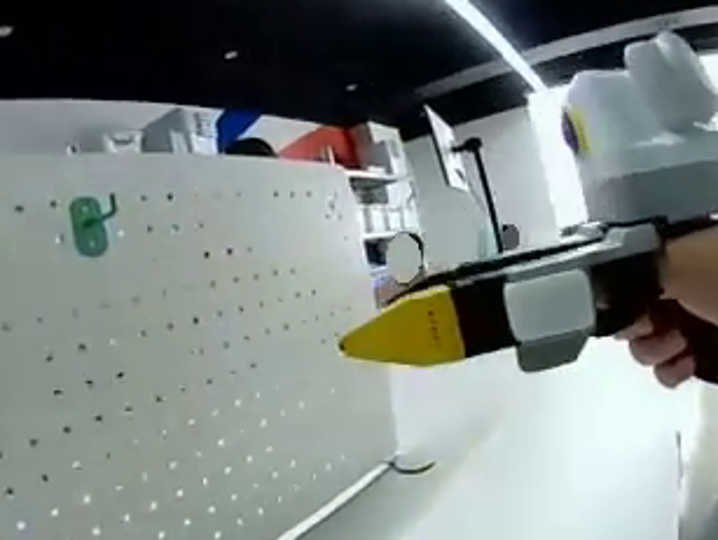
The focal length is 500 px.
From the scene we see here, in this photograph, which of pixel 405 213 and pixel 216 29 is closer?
pixel 216 29

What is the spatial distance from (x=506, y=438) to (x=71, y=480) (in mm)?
522

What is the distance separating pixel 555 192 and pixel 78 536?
5.71 meters

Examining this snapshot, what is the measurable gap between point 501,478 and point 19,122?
310.3 cm

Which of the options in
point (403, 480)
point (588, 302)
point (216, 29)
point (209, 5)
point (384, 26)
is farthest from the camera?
point (384, 26)

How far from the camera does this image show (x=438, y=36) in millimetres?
4030

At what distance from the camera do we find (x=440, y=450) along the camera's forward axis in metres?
0.61

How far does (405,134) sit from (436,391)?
16.782 ft

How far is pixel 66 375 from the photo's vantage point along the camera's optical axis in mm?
276

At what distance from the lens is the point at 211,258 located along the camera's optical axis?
15.75 inches

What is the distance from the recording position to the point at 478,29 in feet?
11.27

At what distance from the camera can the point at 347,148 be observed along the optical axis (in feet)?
16.78

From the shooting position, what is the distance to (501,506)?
43.1cm

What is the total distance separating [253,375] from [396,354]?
0.869 feet

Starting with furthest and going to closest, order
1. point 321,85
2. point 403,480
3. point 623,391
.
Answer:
point 321,85 > point 623,391 > point 403,480

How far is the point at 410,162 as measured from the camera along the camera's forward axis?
5.66m

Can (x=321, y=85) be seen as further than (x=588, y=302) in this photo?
Yes

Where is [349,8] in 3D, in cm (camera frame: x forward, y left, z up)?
(326.1, -5.8, 189.4)

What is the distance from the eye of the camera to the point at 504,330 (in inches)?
6.82

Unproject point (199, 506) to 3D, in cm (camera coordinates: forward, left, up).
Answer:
(34.6, 12.0, -18.7)

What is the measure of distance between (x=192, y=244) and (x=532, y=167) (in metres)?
5.64

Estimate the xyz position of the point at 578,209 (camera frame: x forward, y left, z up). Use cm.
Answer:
(516.6, -250.5, 73.8)

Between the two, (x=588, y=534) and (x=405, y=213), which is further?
(x=405, y=213)
